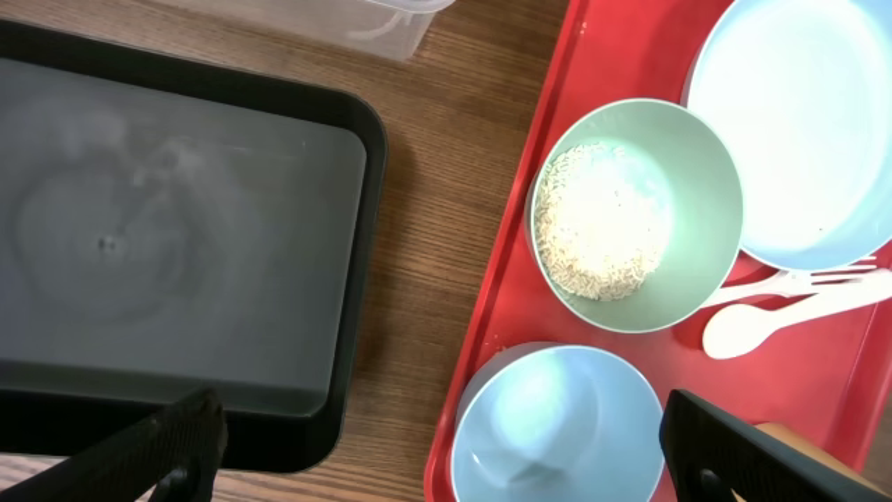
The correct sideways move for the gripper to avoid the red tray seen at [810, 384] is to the left.
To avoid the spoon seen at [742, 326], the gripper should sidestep left.
